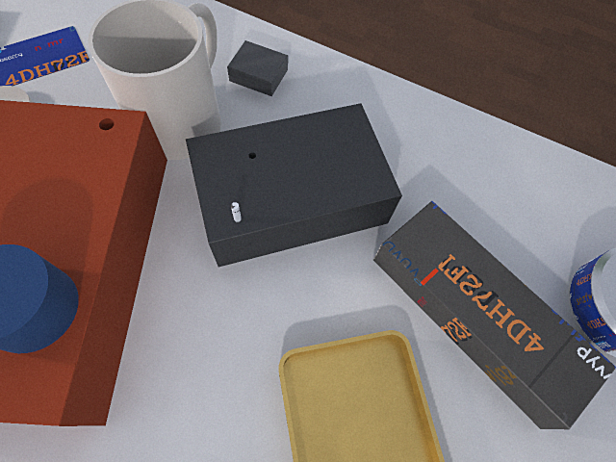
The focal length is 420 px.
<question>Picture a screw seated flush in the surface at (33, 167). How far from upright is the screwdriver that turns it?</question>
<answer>0°.</answer>
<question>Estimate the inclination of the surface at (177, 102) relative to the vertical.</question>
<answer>0°.</answer>
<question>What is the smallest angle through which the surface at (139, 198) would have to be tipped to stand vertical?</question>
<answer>0°.</answer>
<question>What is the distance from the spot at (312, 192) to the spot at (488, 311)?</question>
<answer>15.1 centimeters.</answer>
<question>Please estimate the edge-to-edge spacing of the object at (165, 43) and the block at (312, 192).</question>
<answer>1.8 centimeters.</answer>
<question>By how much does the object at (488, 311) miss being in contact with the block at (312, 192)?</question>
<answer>1.5 centimeters.</answer>
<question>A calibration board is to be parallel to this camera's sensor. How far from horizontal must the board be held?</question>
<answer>25°.</answer>
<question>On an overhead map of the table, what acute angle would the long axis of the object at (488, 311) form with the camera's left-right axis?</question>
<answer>48°.</answer>
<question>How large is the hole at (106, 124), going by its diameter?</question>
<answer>1.1 centimeters.</answer>
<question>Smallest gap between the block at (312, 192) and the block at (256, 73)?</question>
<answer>6.7 centimeters.</answer>
